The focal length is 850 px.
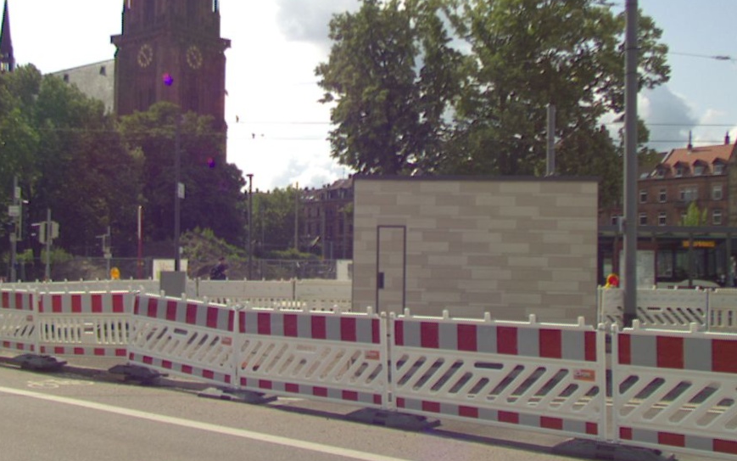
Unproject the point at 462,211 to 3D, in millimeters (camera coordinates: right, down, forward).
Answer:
(1406, -274, 13249)

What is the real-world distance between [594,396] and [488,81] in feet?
134

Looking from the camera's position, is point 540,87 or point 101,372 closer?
point 101,372

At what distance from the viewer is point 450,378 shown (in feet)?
42.9

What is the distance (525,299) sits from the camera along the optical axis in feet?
43.4

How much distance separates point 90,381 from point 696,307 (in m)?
12.9

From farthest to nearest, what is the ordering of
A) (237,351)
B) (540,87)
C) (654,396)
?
(540,87) > (237,351) > (654,396)

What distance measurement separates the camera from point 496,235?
13233 mm

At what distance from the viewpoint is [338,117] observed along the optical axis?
182 feet

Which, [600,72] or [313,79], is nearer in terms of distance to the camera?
[600,72]

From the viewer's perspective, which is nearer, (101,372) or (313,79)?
(101,372)

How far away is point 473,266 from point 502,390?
2010 mm

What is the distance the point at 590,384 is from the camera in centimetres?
1304

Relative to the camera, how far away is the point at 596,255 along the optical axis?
13.3m

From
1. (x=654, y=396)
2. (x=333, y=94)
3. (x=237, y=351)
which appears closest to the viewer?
(x=654, y=396)

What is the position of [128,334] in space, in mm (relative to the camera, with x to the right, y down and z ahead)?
(-5110, 2142, 17519)

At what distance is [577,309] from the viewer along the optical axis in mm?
13237

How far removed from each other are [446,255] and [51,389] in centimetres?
618

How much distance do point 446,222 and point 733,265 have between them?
66.3ft

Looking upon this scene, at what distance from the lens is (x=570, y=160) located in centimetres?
5074

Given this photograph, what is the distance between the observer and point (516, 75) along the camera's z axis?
5140 centimetres

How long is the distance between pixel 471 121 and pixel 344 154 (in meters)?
8.08

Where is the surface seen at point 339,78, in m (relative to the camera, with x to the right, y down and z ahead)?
(-2.04, -10.00, 57.84)
